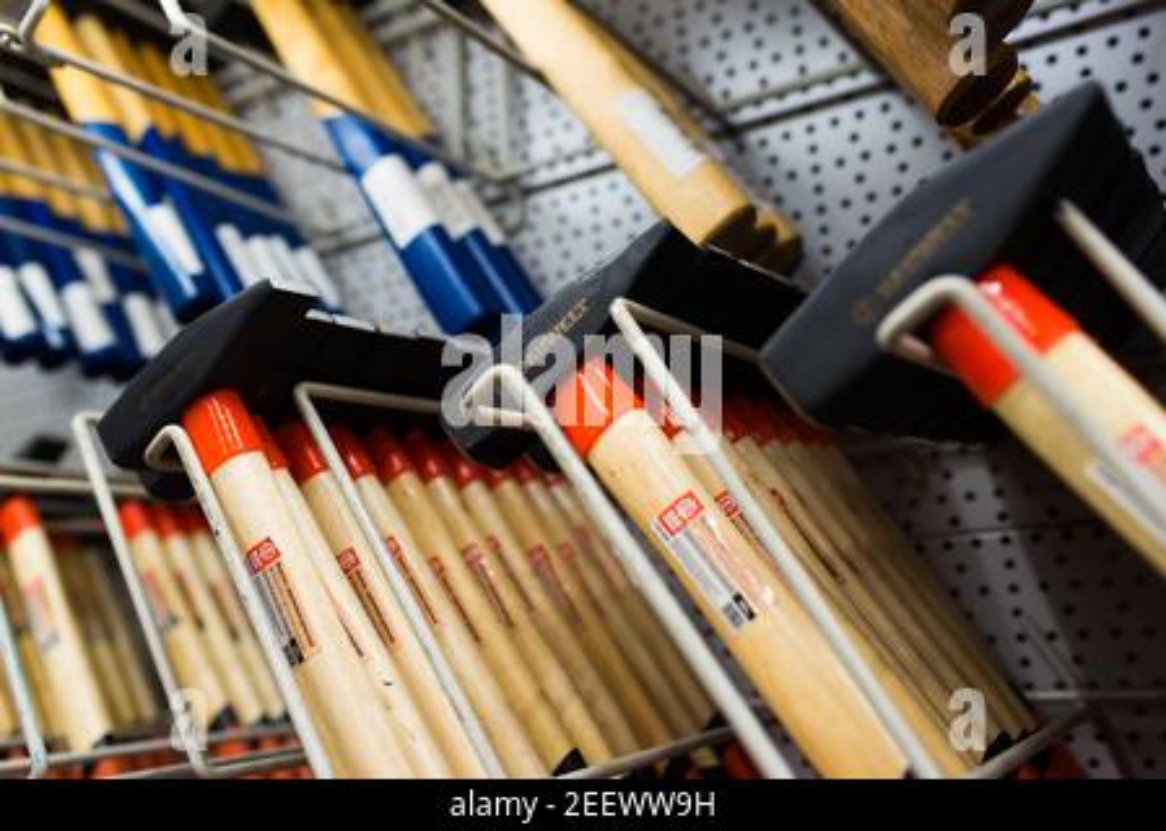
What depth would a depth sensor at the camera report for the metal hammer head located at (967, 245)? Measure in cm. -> ~49.6cm.
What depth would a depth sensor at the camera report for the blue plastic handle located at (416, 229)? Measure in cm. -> ~77.1cm.
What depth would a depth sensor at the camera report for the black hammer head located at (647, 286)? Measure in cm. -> ~58.9cm.
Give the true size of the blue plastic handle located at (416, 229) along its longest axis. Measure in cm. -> ~12.5cm.
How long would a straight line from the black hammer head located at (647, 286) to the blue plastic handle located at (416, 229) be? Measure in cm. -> ~21.3cm.
